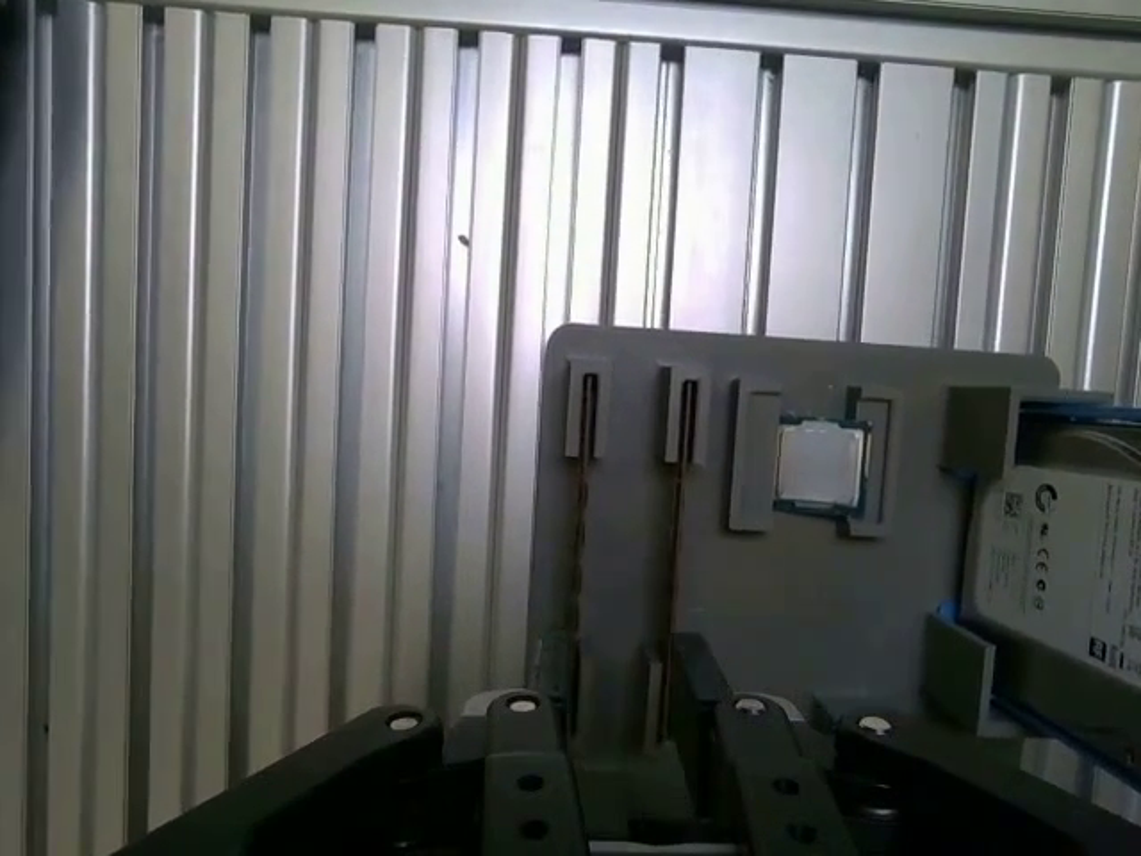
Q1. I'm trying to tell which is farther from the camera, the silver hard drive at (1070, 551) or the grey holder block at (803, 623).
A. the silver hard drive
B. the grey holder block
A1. B.

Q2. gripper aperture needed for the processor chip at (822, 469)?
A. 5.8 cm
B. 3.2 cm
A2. B.

